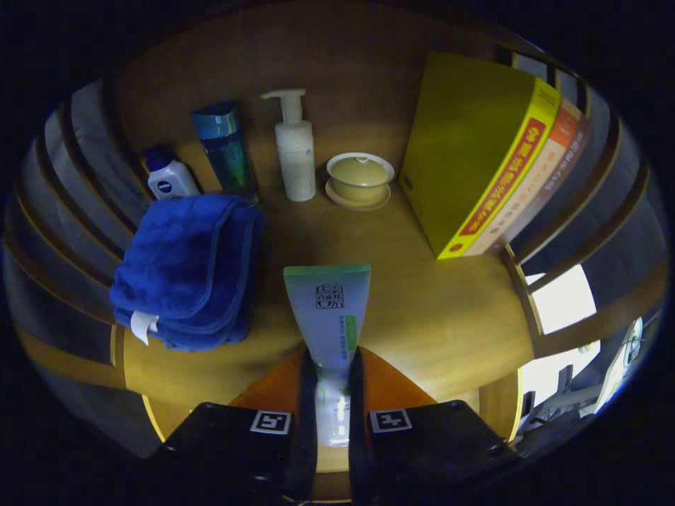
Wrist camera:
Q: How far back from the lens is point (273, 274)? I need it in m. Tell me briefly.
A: That's 0.25 metres.
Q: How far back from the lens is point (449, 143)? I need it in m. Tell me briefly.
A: That's 0.19 metres.
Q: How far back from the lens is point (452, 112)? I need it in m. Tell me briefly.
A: That's 0.16 metres.
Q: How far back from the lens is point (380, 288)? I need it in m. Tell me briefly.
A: That's 0.25 metres.
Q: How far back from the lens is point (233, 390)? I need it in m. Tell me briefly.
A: That's 0.16 metres.
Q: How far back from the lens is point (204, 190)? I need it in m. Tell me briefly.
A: That's 0.33 metres.
